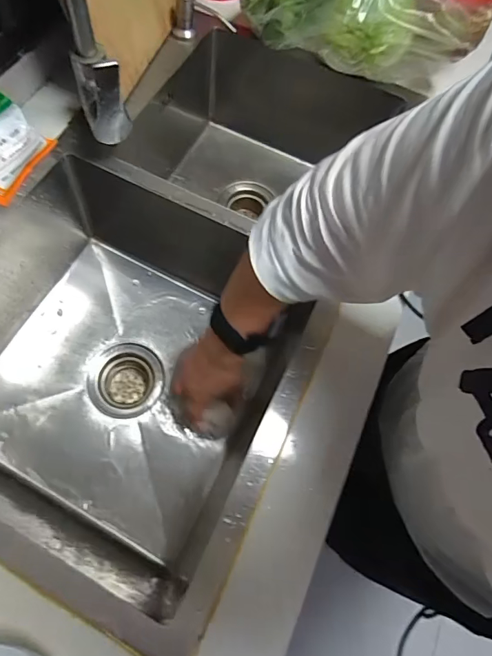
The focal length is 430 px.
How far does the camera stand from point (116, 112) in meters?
0.47

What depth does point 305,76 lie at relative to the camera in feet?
3.11

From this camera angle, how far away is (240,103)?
3.301 feet

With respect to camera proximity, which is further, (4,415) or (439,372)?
(4,415)

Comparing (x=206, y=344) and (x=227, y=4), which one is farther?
(x=227, y=4)

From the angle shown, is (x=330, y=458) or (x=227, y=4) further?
(x=227, y=4)

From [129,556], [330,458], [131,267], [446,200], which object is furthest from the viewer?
[131,267]

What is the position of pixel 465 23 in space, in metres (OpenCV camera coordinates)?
(0.275, -0.393, 0.547)

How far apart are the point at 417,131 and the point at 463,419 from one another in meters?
0.18

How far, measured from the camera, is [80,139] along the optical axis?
549mm

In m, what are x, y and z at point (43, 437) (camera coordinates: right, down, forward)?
(-0.295, 0.152, 0.608)

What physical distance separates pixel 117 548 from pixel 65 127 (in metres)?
0.56

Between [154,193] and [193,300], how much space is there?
0.661 ft

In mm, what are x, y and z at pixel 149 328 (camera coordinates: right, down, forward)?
(-157, -4, 664)

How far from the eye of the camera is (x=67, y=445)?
60.0cm

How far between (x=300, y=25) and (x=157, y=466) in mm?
667

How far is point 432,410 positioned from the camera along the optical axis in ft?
1.08

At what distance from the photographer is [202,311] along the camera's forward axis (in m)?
0.69

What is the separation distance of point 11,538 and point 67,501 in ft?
0.56

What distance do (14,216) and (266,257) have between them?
37.4 centimetres

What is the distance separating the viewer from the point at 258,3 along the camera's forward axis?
1.888 ft

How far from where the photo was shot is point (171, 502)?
23.28 inches

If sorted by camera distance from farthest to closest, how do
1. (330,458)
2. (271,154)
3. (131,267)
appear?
(271,154), (131,267), (330,458)
